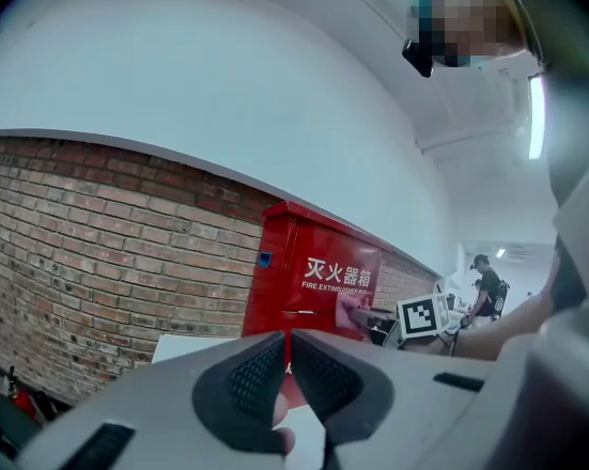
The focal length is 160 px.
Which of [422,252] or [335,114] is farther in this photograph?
[422,252]

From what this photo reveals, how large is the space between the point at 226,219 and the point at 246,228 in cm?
9.6

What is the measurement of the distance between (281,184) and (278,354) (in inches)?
24.71

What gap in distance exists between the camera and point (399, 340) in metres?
0.220

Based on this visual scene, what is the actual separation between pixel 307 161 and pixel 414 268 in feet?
6.323

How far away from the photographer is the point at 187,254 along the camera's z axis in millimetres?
566

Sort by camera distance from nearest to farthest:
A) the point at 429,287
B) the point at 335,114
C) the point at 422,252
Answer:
the point at 335,114
the point at 422,252
the point at 429,287

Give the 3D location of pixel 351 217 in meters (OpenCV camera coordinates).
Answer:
(0.309, -0.099, 0.866)

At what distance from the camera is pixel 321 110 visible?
791mm

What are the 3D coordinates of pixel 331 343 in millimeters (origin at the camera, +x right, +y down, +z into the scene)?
(22, 62, 80)

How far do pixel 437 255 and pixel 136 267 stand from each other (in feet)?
10.250

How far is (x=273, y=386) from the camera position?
0.078 m

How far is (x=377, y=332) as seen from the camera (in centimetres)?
26.7

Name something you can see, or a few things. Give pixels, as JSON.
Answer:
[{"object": "person", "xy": [487, 286]}]

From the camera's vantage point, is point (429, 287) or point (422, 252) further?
point (429, 287)

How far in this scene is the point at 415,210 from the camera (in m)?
1.416

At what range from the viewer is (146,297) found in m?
0.465

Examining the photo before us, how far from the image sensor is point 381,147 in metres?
1.106
